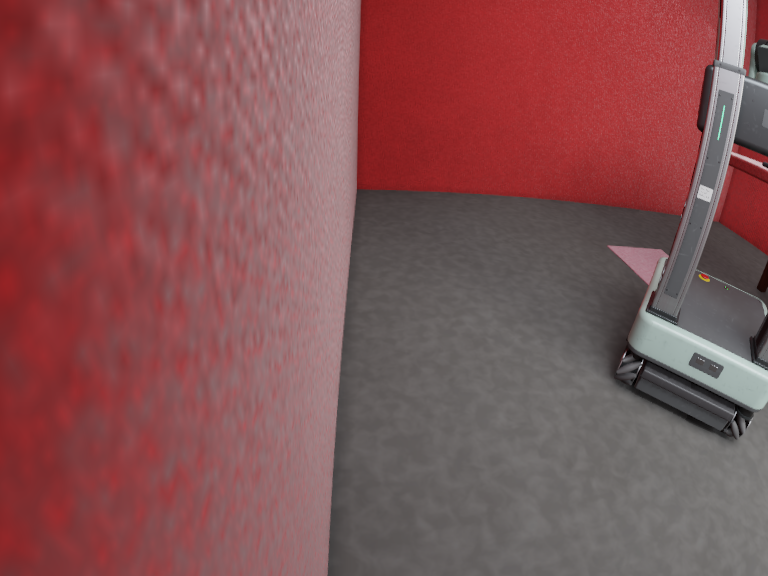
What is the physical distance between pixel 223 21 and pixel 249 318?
16.4cm

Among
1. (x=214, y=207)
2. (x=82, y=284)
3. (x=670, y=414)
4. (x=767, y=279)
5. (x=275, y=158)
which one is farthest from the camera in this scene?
(x=767, y=279)

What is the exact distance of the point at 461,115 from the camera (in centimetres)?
228.4

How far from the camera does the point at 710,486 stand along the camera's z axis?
682mm

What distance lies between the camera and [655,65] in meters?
2.038

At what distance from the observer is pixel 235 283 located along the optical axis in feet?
0.657

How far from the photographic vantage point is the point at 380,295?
4.671 feet

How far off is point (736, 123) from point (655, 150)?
226.9 cm

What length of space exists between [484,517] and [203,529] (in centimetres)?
73.2

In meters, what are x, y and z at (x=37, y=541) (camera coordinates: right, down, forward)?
(-0.072, 0.053, 0.048)

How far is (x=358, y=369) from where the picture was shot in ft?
3.569

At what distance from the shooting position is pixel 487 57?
2089 mm

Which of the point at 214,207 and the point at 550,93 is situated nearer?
the point at 214,207

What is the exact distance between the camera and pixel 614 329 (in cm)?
127.5

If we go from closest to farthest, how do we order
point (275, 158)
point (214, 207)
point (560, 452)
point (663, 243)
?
point (214, 207), point (275, 158), point (560, 452), point (663, 243)

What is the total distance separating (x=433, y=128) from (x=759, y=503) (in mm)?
2424

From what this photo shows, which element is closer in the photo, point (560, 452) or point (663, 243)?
point (560, 452)

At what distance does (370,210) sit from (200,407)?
2087 millimetres

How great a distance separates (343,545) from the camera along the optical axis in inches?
25.47

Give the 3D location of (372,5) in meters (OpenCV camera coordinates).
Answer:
(-0.067, -1.648, 1.916)

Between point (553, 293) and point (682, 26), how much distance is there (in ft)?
8.048

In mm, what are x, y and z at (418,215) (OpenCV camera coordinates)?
(188, -395, 2139)
